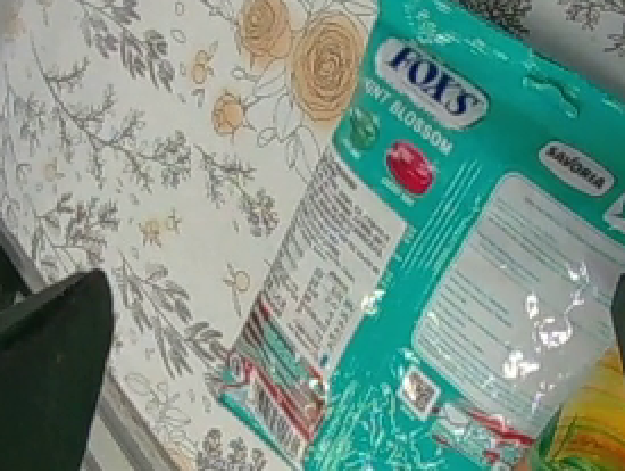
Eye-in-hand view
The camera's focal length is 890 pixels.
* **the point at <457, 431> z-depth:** 0.24 metres
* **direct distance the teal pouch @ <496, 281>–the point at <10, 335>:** 0.15 metres
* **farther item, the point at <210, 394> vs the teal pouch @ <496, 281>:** the point at <210, 394>
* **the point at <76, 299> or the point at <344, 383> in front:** the point at <76, 299>
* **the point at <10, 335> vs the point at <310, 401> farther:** the point at <310, 401>
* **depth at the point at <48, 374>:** 0.12 metres
